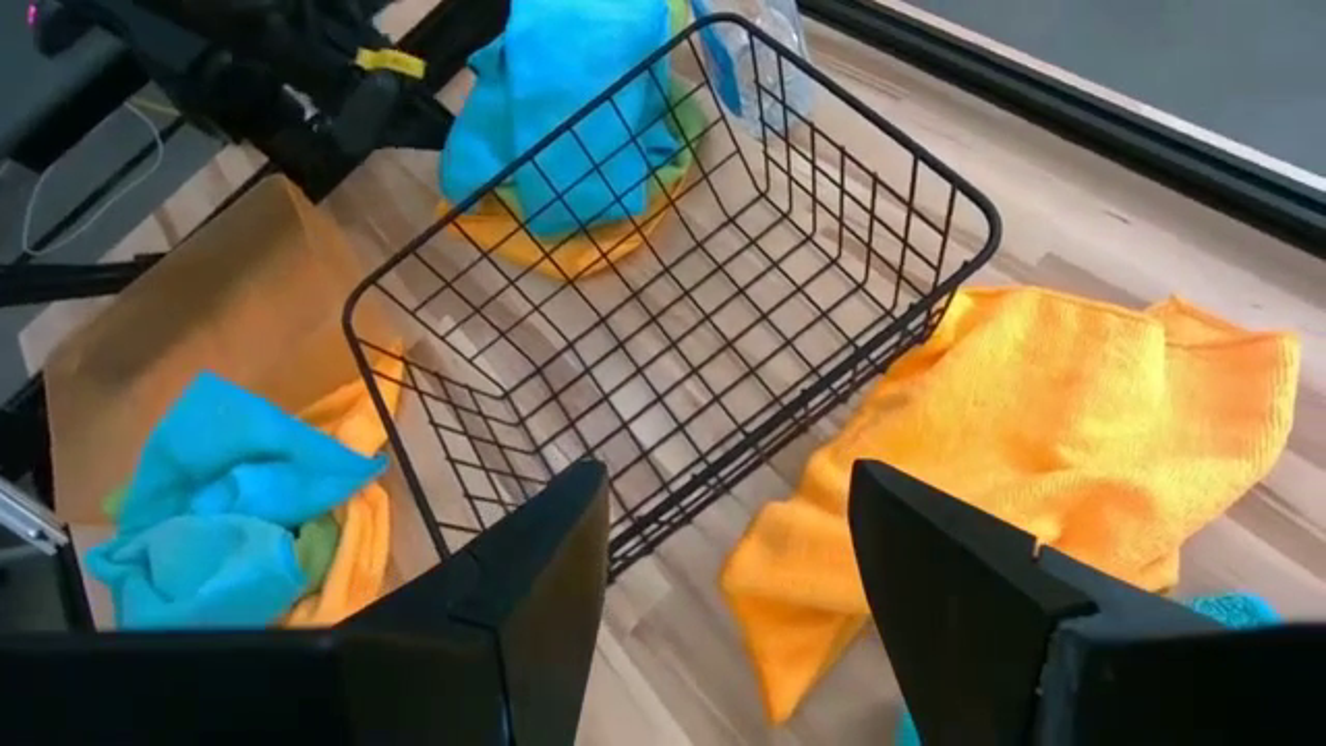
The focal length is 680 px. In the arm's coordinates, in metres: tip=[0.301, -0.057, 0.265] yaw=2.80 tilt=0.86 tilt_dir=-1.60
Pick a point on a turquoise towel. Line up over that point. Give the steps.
Turquoise towel: at (572, 44)
Where the gripper would land: (879, 628)
Offset right in the image ≈ -0.149 m
Offset up in the image ≈ 0.372 m
Image right, in the arm's axes = (cos(yaw), sin(yaw)) = (cos(2.80), sin(2.80)) = (-0.942, 0.335)
Image up, in the arm's axes = (-sin(yaw), cos(yaw)) = (-0.335, -0.942)
Move = offset right * image right + offset up * image up = -0.149 * (-0.942, 0.335) + 0.372 * (-0.335, -0.942) = (0.016, -0.400) m
Target = tip + move = (0.301, -0.057) + (0.016, -0.400) = (0.317, -0.457) m
Distance to move = sqrt(0.016^2 + (-0.400)^2) = 0.400 m
Lined up before moving (within 0.02 m)? 0.400 >= 0.02, so no
